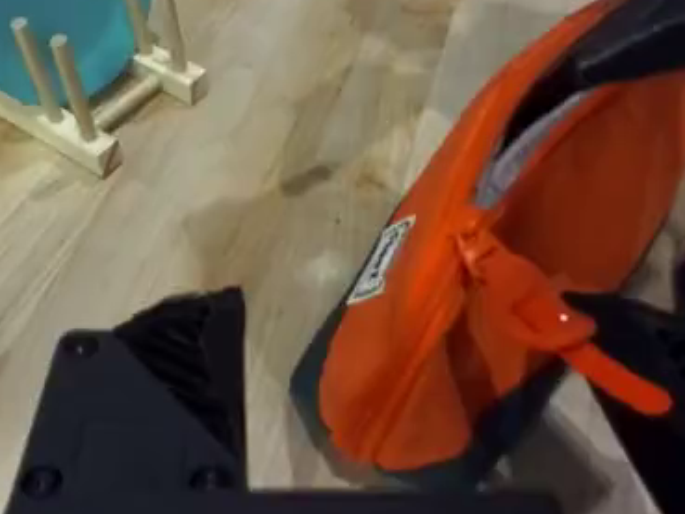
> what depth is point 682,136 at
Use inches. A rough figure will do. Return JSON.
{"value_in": 11}
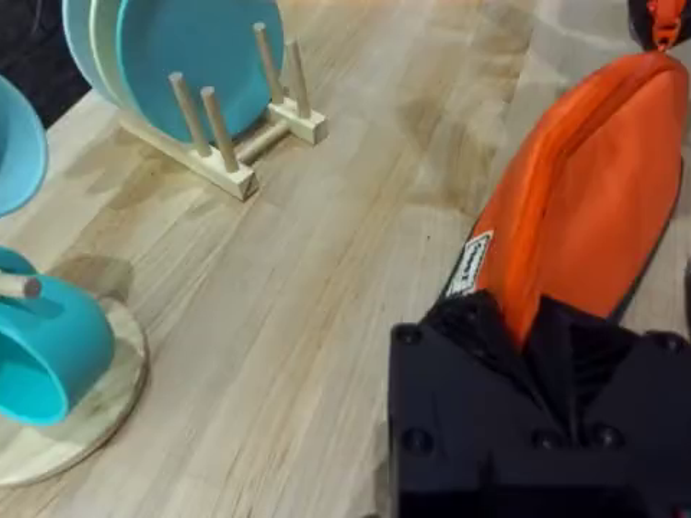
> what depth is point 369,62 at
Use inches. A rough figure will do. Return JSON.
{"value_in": 17}
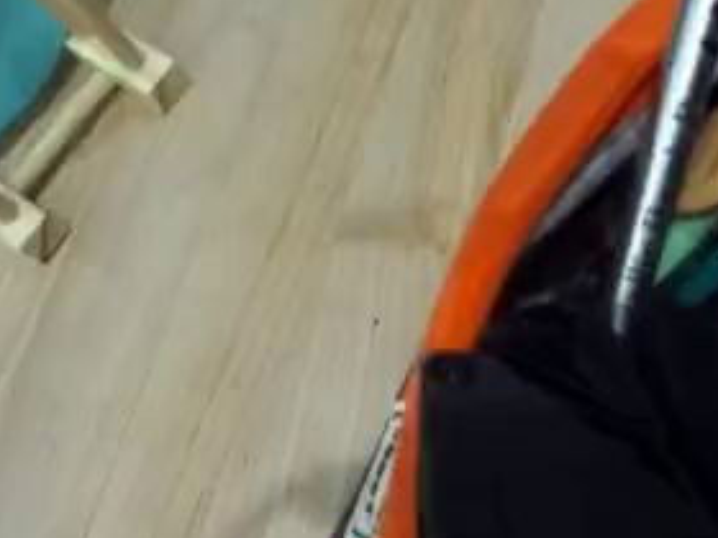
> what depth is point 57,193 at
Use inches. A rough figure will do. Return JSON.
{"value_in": 13}
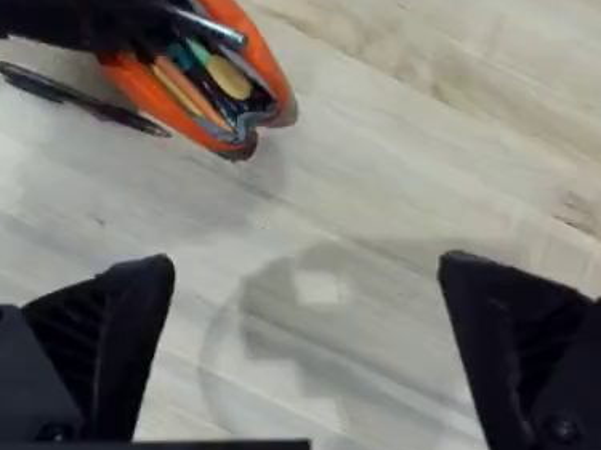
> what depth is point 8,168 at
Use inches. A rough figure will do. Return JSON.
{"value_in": 19}
